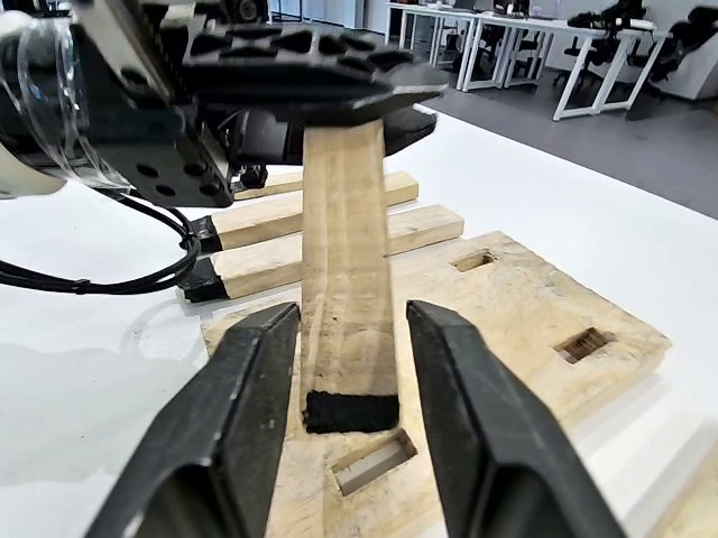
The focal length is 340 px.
nearer to lens (pixel <513, 349> / pixel <315, 257>)	pixel <315, 257>
pixel <277, 424> camera depth	7.8 cm
distance from pixel <109, 142> to pixel <273, 447>	9.4 cm
pixel <273, 447> observed depth	7.4 cm
depth at pixel <74, 57>	9.8 cm
pixel <433, 332> depth value	7.9 cm
depth to pixel <109, 142>	9.6 cm
